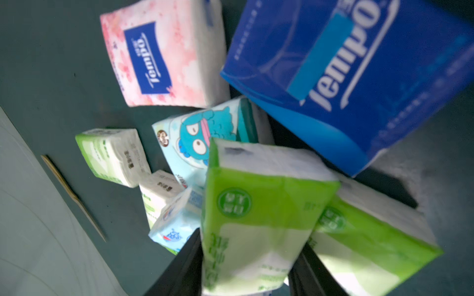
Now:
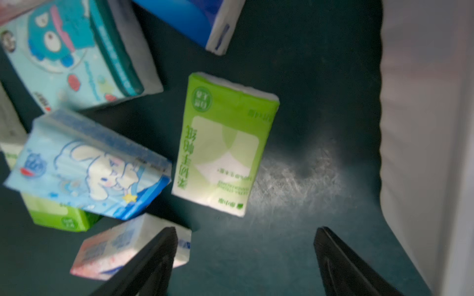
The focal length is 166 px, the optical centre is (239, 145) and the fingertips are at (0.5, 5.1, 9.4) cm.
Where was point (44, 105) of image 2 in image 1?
[182, 183]
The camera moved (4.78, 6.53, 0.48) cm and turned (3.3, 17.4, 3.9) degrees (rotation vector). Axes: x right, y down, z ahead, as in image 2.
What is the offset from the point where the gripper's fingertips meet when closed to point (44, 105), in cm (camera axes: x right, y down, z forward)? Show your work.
Match in image 1: (182, 183)
Lens distortion: small
Corrected for the turn = (182, 183) rotated by (-3.3, -17.4, -3.9) degrees = (119, 207)
Disparity in y = 207 − 105 = 102 px
Pixels from centre = 207 − 145 = 62 px
Depth = (focal length × move down − pixels from centre × move ahead) / disparity = (166 × 6.53 − 62 × 0.48) / 102 = (1083.98 − 29.76) / 102 = 1054.22 / 102 = 10.3 cm
Right of the camera ≈ -12.1 cm
Down from the camera ≈ -2.3 cm
From the fingertips = (right, down, depth) − fingertips = (-12.1, -2.3, 10.3) − (0.5, 5.1, 9.4) = (-12.6, -7.4, 0.9) cm
If I closed now, would that point be between the fingertips? no
